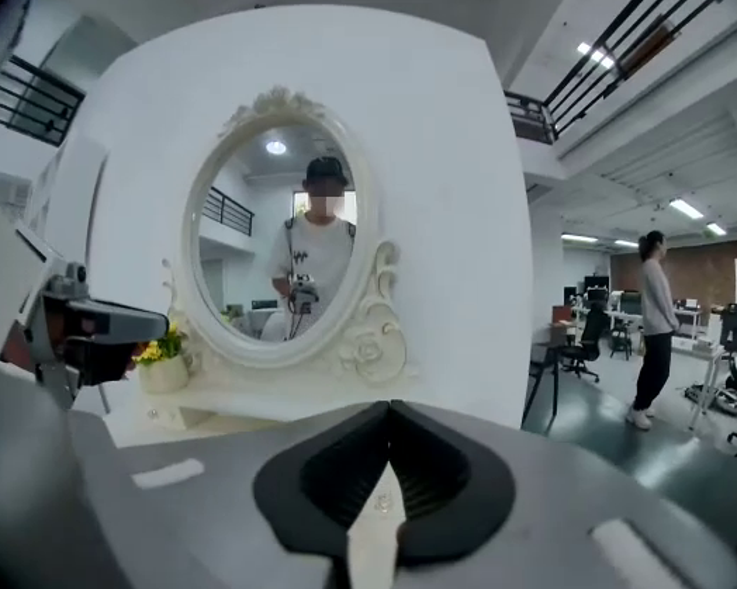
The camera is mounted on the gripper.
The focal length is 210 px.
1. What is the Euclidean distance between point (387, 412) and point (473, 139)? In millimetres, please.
638 mm
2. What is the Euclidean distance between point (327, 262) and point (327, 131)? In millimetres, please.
314 mm
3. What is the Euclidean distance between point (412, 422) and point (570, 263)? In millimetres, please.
4729 mm
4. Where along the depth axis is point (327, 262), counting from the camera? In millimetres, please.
488 mm
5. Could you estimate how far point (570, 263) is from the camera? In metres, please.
2.930 m
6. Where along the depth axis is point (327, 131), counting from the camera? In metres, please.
0.428 m
